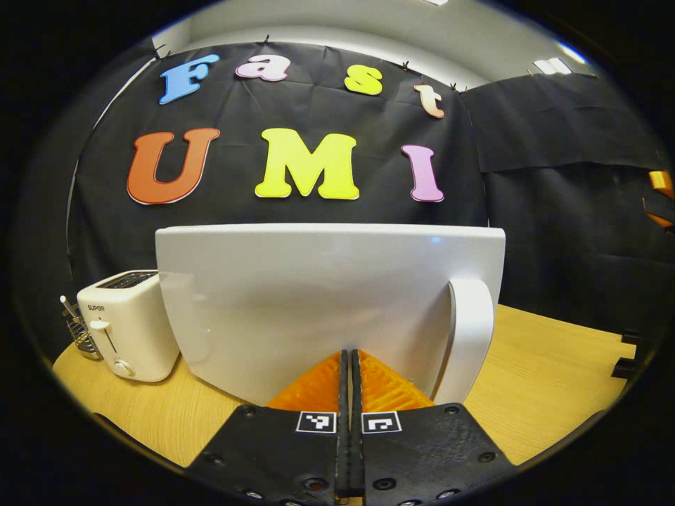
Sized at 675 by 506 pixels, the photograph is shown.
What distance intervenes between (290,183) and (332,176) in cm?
14.0

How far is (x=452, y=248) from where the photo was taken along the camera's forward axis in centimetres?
12.4

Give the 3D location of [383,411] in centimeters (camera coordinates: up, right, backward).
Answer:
(-7.6, 1.8, -7.1)

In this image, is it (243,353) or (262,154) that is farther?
(262,154)

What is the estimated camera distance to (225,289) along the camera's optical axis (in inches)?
5.92

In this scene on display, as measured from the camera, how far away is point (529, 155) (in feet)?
2.41

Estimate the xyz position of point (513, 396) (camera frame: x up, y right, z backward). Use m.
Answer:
(-0.198, 0.207, -0.151)

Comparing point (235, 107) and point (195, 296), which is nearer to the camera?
point (195, 296)

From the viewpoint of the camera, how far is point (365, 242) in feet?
0.42

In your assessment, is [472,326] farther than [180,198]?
No

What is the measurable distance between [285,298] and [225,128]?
72.3 cm

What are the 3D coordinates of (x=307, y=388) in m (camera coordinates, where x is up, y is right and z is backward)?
(-0.077, -0.017, -0.094)

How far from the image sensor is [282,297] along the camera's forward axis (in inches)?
5.64

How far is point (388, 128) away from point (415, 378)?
91.8cm

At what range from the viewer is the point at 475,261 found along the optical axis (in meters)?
0.12

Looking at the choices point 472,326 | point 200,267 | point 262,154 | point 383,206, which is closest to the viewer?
point 472,326

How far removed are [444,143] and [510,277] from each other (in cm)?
85.6

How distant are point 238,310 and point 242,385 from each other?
10.8 cm

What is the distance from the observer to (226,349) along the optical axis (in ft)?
0.54

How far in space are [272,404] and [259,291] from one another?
0.283 feet

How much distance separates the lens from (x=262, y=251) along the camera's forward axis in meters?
0.14

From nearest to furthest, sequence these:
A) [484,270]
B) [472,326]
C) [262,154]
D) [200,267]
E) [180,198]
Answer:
1. [472,326]
2. [484,270]
3. [200,267]
4. [180,198]
5. [262,154]

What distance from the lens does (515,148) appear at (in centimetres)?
80.0
